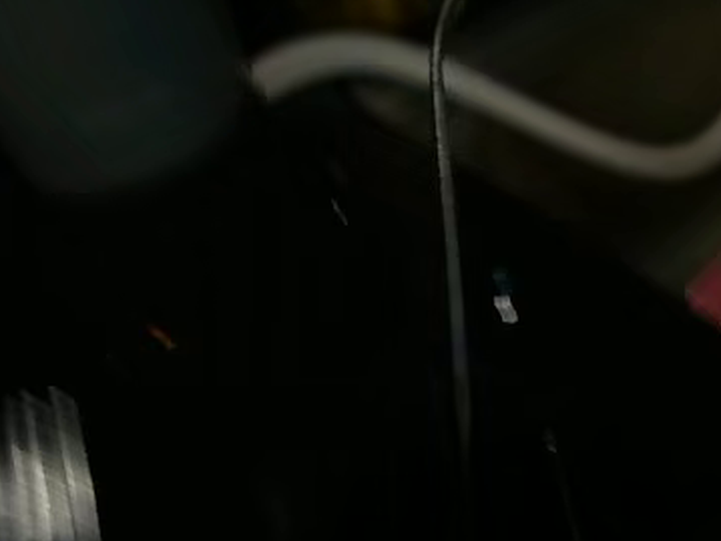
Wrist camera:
- depth to pixel (229, 87): 34.5 cm
- depth to pixel (356, 79): 38.5 cm
- depth to pixel (197, 5): 31.7 cm
- depth to pixel (145, 125): 32.2 cm
- depth to pixel (29, 65): 29.6 cm
